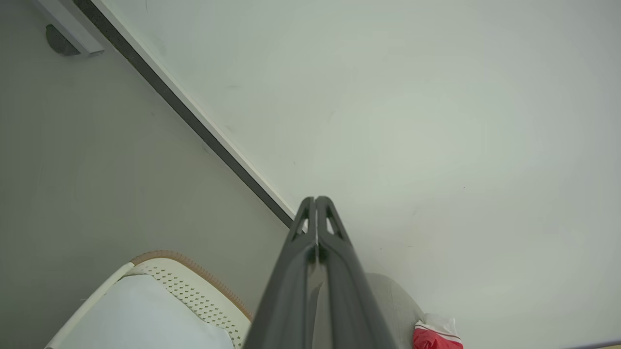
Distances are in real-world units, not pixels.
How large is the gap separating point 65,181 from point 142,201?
0.418 ft

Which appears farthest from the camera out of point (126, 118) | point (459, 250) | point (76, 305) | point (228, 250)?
point (459, 250)

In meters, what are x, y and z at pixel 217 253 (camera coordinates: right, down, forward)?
(-0.219, 0.207, 0.575)

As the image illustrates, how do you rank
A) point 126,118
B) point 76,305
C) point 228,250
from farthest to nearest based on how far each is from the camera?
1. point 228,250
2. point 126,118
3. point 76,305

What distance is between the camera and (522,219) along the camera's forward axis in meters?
0.700

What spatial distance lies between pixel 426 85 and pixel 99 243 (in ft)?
2.313

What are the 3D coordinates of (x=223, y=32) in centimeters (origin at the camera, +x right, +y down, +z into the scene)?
(-18.4, -29.6, 51.1)

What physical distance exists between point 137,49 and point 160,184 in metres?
0.326

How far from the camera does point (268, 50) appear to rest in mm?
521

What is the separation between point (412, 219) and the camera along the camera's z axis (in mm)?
767

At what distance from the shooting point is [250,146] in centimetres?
68.1

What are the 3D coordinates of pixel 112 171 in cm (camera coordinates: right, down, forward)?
(-38.2, 0.6, 45.5)

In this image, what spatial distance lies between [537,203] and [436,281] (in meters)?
0.491

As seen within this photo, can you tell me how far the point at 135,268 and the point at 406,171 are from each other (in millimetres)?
631

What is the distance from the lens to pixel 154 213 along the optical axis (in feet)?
1.609

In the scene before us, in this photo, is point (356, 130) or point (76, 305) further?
point (356, 130)

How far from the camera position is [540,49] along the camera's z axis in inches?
17.36

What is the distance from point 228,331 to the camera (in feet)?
1.402

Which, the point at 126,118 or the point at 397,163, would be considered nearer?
the point at 126,118

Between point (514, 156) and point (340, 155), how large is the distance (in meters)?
0.443

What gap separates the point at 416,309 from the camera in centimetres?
62.6

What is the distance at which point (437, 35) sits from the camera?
459mm

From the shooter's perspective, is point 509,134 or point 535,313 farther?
point 535,313
